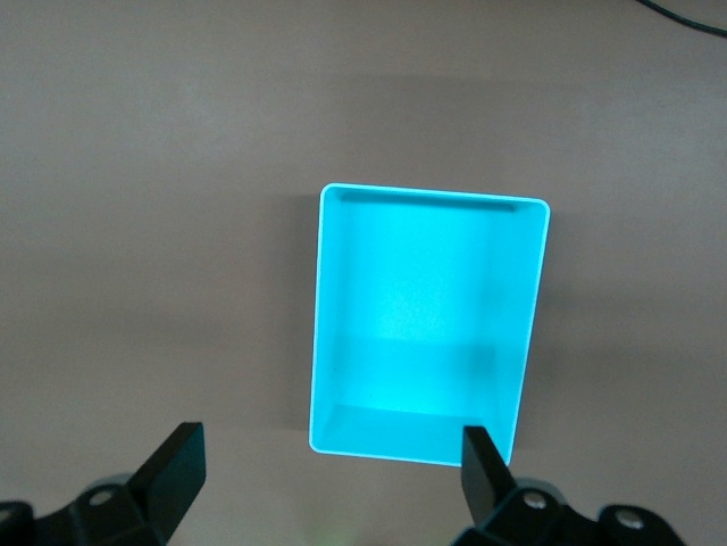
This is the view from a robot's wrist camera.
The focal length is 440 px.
Can you estimate how far the surface at (642, 447) is from the bin at (426, 323)?
Answer: That's roughly 32.7 cm.
Can you estimate how far the surface at (710, 322) is from the surface at (674, 486)?
Answer: That's roughly 22.6 cm.
Can you estimate how far the surface at (533, 152) is from the surface at (477, 100)?
Answer: That's roughly 8.7 cm.
Can you estimate how far the surface at (236, 154) is from the surface at (596, 430)?
Answer: That's roughly 57.4 cm.
